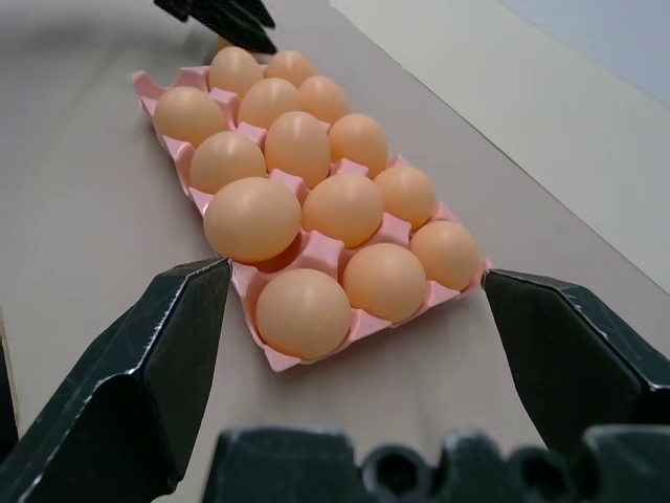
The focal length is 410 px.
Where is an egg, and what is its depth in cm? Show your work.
Position in the image: (304, 311)
Edge pixels: (257, 301), (349, 324)
Apparent span = √((349 - 257)² + (324 - 301)²) = 95 px
Actual span ≈ 4.0 cm
Distance from the camera = focal length · actual span / apparent span = 410 · 4.0 / 95 = 17.3 cm
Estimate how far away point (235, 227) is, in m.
0.18
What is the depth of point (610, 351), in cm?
6.1
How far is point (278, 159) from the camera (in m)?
0.24
